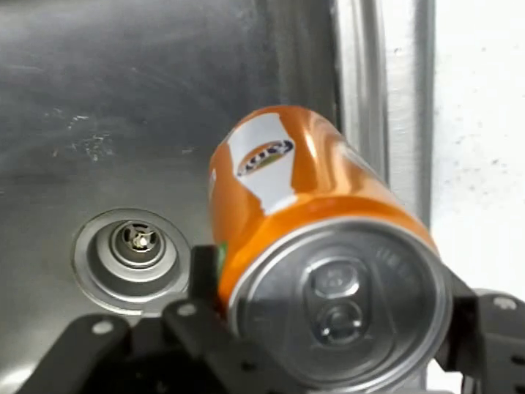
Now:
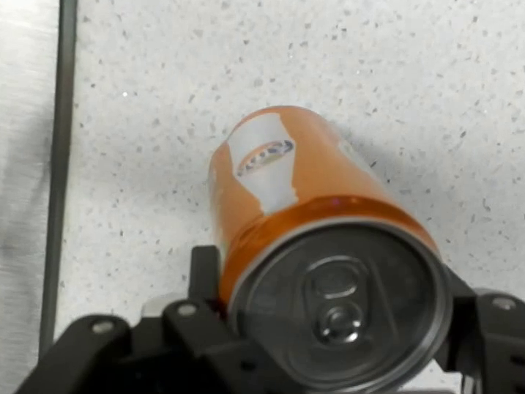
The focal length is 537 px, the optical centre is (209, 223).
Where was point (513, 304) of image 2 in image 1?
on the gripper
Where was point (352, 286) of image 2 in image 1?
moved
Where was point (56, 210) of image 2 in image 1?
[428, 48]
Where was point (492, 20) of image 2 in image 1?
out of view
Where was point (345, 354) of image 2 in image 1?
moved
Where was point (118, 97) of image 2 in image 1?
out of view
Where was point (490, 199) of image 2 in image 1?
out of view
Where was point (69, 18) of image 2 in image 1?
out of view
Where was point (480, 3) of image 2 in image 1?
out of view
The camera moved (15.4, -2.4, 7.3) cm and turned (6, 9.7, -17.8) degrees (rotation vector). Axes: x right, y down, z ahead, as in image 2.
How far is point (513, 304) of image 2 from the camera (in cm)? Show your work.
In image 1: it moves with the camera, so can't triangulate
Depth by eye ≈ 12.6 cm
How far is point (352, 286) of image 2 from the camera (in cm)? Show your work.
In image 1: it moved, so can't triangulate
Depth by eye ≈ 13.0 cm
